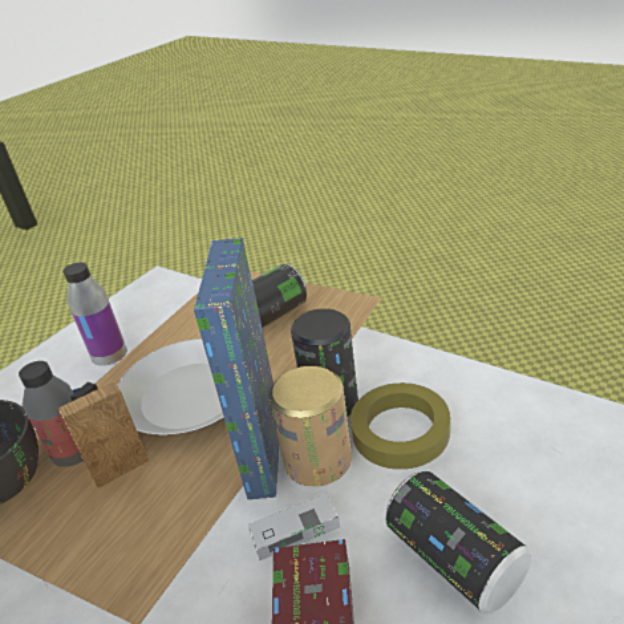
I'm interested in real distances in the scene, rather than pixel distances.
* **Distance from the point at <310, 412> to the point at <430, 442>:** 6 inches
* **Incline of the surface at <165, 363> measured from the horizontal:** 36°
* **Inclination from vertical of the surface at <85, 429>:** 0°
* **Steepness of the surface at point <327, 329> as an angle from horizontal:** 0°
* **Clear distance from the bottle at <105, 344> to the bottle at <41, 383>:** 5 inches
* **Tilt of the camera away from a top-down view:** 55°
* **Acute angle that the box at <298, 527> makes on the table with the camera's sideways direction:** 20°
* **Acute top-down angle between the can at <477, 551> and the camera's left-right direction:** 53°
